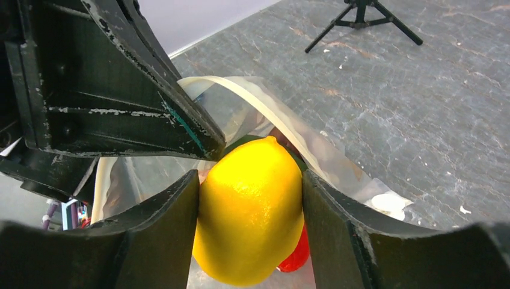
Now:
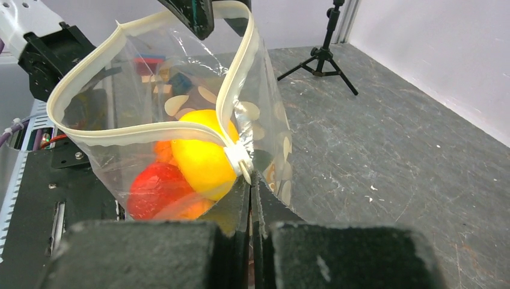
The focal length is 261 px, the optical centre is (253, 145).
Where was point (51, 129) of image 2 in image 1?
[82, 203]
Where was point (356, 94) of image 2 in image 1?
[420, 44]
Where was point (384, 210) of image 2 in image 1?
hidden
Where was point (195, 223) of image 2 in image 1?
on the gripper
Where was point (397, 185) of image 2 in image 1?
[501, 199]
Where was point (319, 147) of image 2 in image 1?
[378, 156]
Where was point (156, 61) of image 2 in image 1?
hidden
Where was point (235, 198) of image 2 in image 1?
on the gripper
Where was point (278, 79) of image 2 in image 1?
[307, 51]
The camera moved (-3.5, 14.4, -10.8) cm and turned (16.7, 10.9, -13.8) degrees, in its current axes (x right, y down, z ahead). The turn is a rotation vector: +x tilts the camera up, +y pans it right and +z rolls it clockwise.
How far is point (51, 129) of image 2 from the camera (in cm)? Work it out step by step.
Same point in image 1: (82, 203)
Lens distortion: small
Corrected for the turn = (82, 203) rotated by (-16.7, -10.9, 13.8) degrees = (-47, 245)
Parallax in y = 245 - 129 = 116 px
Pixels from centre = 245 - 145 = 100 px
Depth = (focal length · move down - pixels from centre · move ahead) / parallax = (261 · 14.4 - 100 · (-10.8)) / 116 = (3758.4 - (-1080)) / 116 = 4838.4 / 116 = 41.7 cm
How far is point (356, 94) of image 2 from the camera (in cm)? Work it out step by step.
Same point in image 1: (420, 44)
Lens distortion: small
Corrected for the turn = (420, 44) rotated by (-16.7, -10.9, 13.8) degrees = (359, 160)
Parallax in y = 160 - 94 = 66 px
Pixels from centre = 160 - 145 = 15 px
Depth = (focal length · move down - pixels from centre · move ahead) / parallax = (261 · 14.4 - 15 · (-10.8)) / 66 = (3758.4 - (-162)) / 66 = 3920.4 / 66 = 59.4 cm
